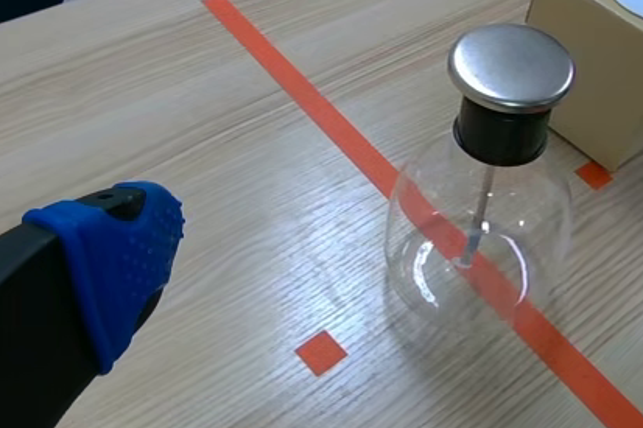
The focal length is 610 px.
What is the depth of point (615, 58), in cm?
35.6
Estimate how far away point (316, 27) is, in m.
0.485
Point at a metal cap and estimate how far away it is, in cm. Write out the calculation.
Position in the image: (511, 69)
Opposite edges: (449, 69), (573, 69)
Span in pixels = 573 - 449 = 124 px
True span ~ 4.7 cm
Distance = focal length * true span / span in pixels = 610 * 4.7 / 124 = 23.1 cm
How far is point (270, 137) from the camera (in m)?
0.407
